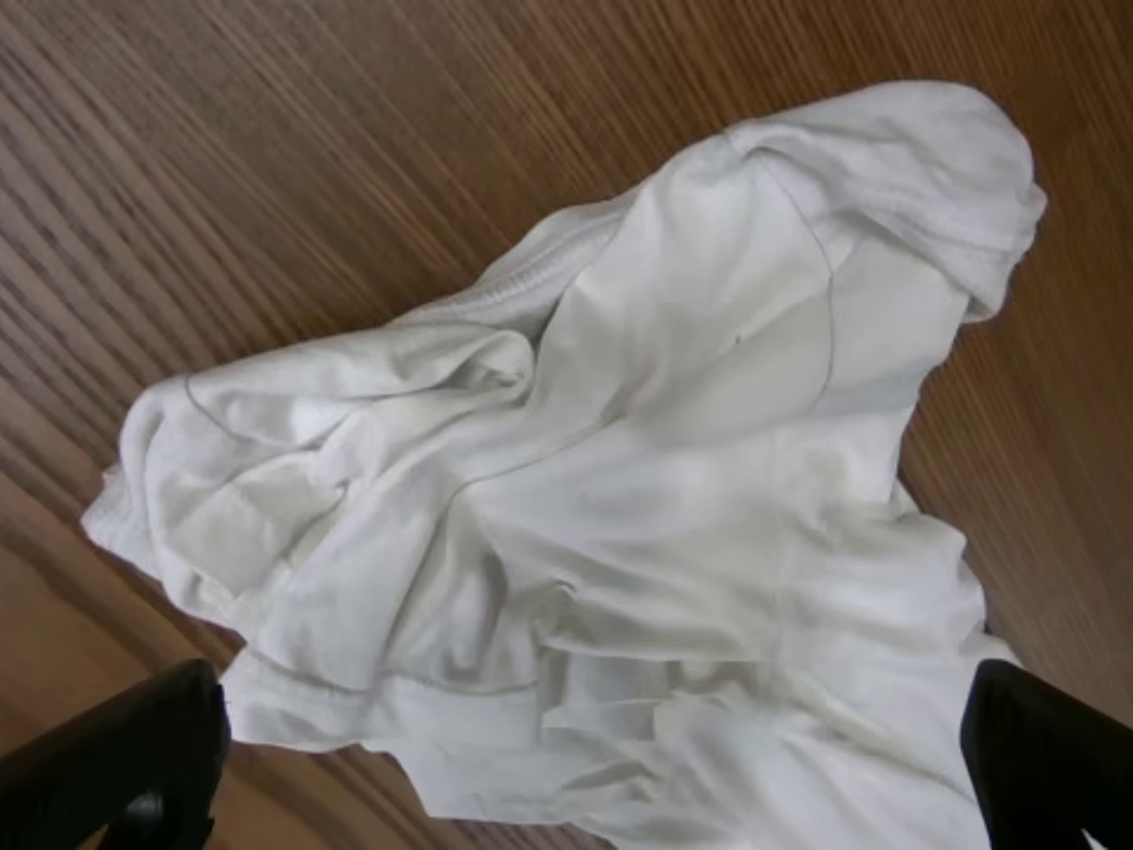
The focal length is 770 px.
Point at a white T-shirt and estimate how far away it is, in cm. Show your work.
Position in the image: (555, 541)
Opposite edges: (133, 410), (892, 474)
Apparent size = √((892 - 133)² + (474 - 410)²) = 762 px
True size ≈ 22.3 cm
Depth = focal length × true size / apparent size = 770 × 22.3 / 762 = 22.5 cm
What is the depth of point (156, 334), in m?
0.20
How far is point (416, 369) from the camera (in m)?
0.20
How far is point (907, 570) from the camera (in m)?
0.26
